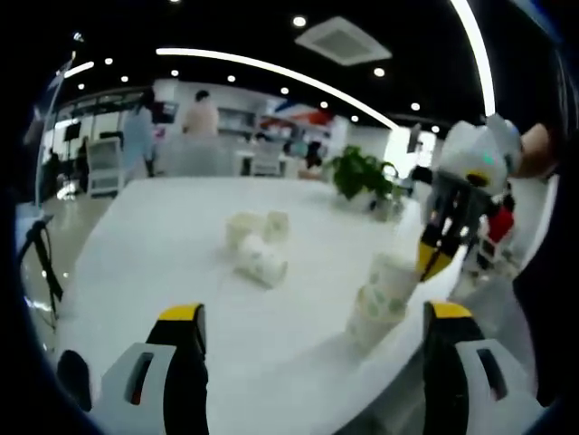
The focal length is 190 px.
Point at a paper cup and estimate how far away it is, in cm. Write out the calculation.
Pixel: (260, 262)
Edge pixels: (253, 277), (270, 246)
Size in the image = √((270 − 253)² + (277 − 246)²) = 35 px
True size ≈ 6.2 cm
Depth = focal length × true size / size in the image = 190 × 6.2 / 35 = 33.7 cm
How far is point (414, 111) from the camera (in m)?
3.911
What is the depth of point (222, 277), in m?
0.318
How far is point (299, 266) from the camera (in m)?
0.407
